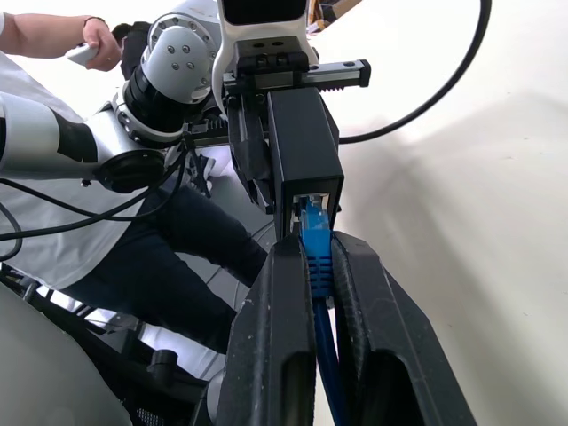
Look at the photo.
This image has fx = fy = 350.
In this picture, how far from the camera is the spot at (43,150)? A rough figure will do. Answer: roughly 27 centimetres
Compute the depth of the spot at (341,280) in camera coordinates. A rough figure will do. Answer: roughly 8 centimetres
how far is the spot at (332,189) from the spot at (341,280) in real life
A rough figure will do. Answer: roughly 4 centimetres
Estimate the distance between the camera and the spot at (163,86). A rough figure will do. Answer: roughly 27 centimetres
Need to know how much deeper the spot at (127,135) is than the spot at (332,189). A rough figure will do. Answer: roughly 20 centimetres
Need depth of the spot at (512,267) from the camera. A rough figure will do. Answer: roughly 20 centimetres
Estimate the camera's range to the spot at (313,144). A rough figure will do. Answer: roughly 11 centimetres
